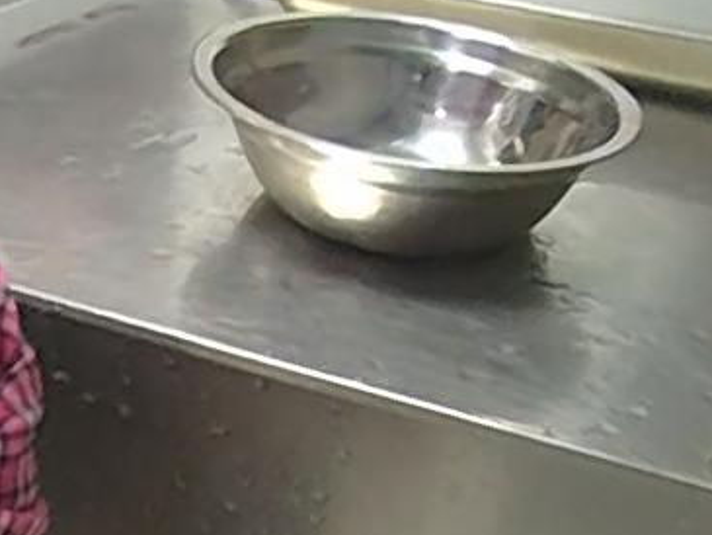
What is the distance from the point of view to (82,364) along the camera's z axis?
0.421 meters

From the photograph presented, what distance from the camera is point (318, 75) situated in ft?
1.876

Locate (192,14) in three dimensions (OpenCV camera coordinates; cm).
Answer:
(-20.5, -31.6, 140.4)

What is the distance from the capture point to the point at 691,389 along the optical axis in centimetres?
40.2

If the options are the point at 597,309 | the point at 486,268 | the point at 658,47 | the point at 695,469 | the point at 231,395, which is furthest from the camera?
the point at 658,47

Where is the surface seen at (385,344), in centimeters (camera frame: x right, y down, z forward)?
(1.1, 2.8, 41.7)

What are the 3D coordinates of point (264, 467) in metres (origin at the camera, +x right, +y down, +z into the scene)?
(-0.034, 0.075, 0.423)

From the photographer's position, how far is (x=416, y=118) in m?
0.541

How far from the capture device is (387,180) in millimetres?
431

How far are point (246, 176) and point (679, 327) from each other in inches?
29.98

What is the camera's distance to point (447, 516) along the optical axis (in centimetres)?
40.8

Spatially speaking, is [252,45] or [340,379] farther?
[252,45]

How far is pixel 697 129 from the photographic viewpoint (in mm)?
680

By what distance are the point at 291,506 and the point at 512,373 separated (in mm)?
98

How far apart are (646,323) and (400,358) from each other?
0.107 meters

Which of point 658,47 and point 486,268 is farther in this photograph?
point 658,47

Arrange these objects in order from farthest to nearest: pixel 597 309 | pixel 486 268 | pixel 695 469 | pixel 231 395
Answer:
1. pixel 486 268
2. pixel 597 309
3. pixel 231 395
4. pixel 695 469

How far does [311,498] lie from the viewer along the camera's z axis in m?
0.421

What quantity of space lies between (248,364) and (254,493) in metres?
0.061

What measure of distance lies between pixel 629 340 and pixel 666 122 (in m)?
0.288

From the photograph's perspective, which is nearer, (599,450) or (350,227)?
(599,450)

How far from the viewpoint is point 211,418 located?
42.0 centimetres

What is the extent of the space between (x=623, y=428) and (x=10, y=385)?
196mm
